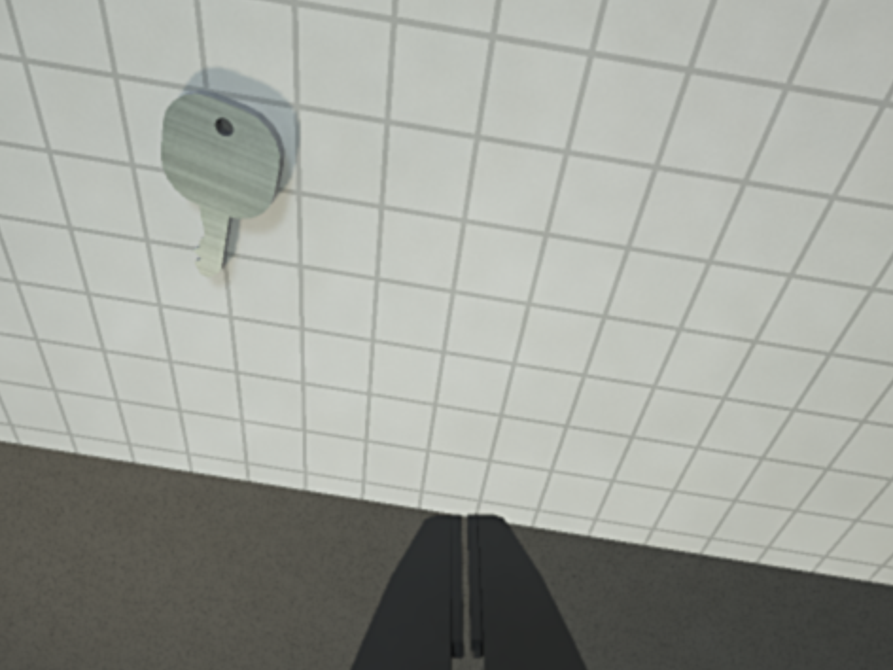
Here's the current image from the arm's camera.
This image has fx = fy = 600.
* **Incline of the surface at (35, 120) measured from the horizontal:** 0°
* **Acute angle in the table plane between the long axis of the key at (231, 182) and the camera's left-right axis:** 70°
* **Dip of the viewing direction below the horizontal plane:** 55°
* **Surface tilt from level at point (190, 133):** 0°
